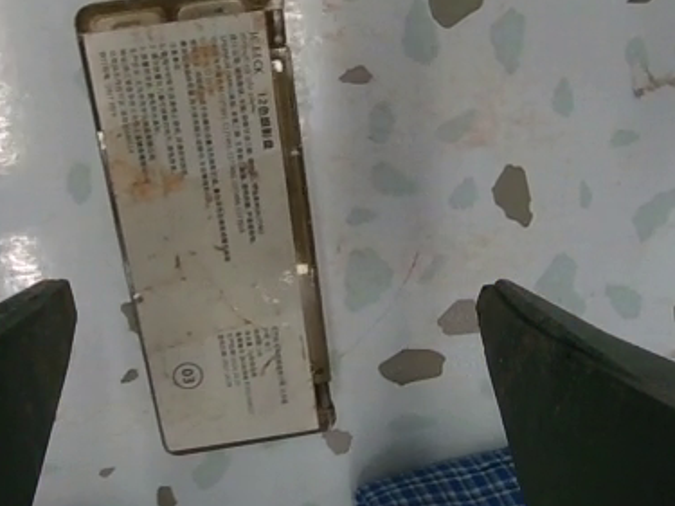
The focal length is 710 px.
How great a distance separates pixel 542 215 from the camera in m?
0.215

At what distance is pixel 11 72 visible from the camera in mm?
176

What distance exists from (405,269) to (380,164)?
3.3 centimetres

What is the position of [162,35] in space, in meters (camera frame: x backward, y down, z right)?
(-0.169, -0.054, -0.043)

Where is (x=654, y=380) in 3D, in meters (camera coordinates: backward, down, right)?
(-0.094, 0.016, 0.040)

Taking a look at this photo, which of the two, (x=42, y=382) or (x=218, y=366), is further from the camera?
(x=218, y=366)

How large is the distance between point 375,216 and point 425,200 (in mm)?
15

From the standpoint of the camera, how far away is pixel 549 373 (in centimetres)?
11.5

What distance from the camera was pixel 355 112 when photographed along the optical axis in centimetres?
19.5

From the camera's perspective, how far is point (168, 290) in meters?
0.192

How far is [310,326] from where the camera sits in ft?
0.664

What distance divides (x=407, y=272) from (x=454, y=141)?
4.1 cm

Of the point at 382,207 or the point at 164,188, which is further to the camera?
the point at 382,207

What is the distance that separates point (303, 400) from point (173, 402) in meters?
0.038

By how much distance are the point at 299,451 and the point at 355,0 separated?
13.8 cm

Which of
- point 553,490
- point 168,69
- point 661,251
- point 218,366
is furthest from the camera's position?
point 661,251

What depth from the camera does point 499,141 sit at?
0.673 feet

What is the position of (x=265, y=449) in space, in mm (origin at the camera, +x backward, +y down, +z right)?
(-228, 62, -23)

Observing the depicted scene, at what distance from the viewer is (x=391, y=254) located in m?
0.212

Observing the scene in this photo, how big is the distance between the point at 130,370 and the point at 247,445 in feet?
0.147

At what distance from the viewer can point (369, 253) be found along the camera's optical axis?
0.210 meters

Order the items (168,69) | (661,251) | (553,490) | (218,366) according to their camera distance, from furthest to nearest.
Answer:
(661,251) → (218,366) → (168,69) → (553,490)
